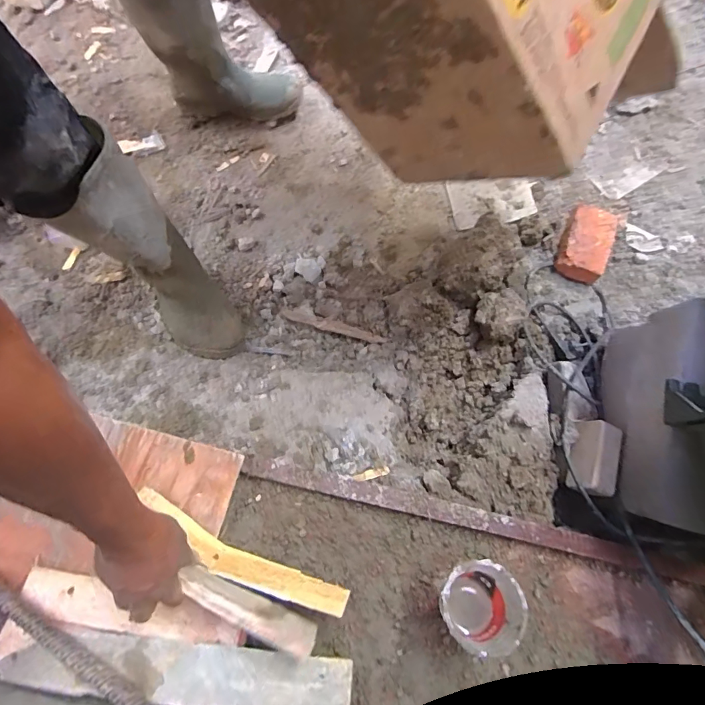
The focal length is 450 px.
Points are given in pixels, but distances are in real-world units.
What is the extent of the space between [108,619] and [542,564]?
55.9 centimetres

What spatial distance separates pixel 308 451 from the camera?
693 mm

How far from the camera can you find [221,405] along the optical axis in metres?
0.698

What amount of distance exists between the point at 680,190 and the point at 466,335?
0.585 m

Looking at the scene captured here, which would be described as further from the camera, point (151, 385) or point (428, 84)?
point (151, 385)

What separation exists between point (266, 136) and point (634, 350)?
33.20 inches

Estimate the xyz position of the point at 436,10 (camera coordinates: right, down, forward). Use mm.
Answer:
(70, -284, 372)

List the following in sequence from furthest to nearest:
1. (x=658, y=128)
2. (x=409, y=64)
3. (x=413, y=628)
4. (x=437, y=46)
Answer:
1. (x=658, y=128)
2. (x=413, y=628)
3. (x=409, y=64)
4. (x=437, y=46)

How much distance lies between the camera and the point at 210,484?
60.3 cm

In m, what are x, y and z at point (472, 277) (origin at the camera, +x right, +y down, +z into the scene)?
(0.209, -0.130, 0.779)

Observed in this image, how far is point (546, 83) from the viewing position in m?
0.404

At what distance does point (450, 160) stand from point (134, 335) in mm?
587

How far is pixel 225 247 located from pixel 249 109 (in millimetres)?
339

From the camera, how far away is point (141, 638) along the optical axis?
522mm

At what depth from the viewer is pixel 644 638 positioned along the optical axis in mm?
595

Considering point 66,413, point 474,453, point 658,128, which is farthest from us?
point 658,128

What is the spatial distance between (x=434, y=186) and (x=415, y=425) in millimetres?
513

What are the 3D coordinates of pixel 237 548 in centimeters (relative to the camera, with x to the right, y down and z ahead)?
(-15.0, 25.6, 58.6)

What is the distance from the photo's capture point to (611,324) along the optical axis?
0.819 m

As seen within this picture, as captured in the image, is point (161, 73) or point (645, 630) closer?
point (645, 630)

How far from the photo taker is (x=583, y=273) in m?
0.864

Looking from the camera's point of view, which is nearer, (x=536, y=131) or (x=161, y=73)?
(x=536, y=131)

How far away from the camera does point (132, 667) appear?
1.662 ft
